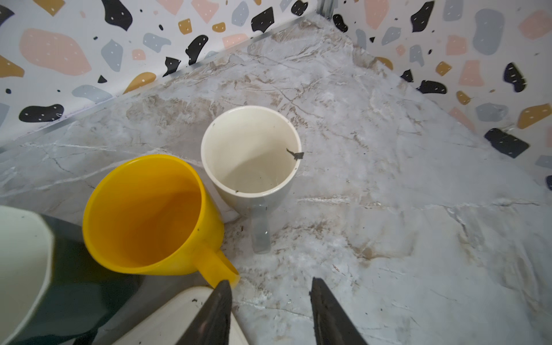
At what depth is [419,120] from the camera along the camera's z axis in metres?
0.31

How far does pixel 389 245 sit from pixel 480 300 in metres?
0.10

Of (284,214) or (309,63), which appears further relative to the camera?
(309,63)

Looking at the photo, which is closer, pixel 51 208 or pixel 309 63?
pixel 51 208

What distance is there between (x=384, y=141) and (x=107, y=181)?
33.2 cm

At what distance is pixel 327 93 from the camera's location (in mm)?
327

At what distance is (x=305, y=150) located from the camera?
0.28 meters

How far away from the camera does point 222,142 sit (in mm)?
179

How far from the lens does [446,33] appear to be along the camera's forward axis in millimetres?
330

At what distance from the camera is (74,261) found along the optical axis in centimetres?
11.8

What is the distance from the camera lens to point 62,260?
11.2 cm

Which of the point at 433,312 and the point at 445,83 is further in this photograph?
the point at 445,83

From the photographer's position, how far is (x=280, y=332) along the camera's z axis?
0.19m

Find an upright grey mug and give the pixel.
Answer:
(251, 155)

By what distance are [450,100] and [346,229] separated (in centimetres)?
34.6

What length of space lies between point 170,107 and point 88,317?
257 millimetres

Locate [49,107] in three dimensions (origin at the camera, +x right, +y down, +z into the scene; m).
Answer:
(-0.328, -0.103, 0.285)

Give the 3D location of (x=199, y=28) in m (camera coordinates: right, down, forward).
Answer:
(-0.127, -0.247, 0.334)
